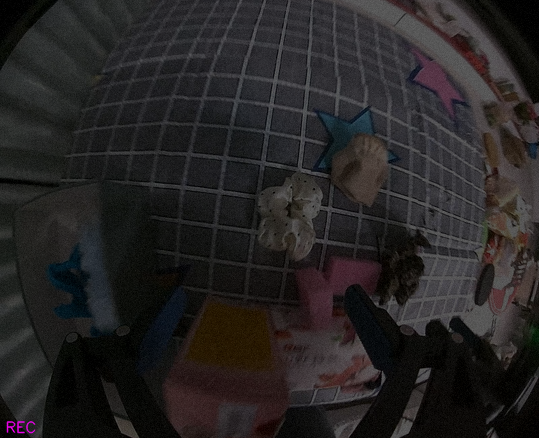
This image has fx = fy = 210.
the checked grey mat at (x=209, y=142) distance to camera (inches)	9.4
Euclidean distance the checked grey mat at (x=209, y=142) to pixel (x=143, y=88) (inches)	6.1
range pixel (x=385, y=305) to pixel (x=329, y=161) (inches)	9.6
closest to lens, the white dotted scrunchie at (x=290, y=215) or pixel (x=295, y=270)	white dotted scrunchie at (x=290, y=215)
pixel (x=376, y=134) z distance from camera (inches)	10.2
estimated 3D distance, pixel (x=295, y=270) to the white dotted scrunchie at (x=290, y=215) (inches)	3.1
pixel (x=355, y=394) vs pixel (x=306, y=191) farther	pixel (x=355, y=394)
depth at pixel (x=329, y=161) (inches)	10.1
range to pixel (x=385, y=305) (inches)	11.1
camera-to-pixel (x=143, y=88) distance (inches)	8.6
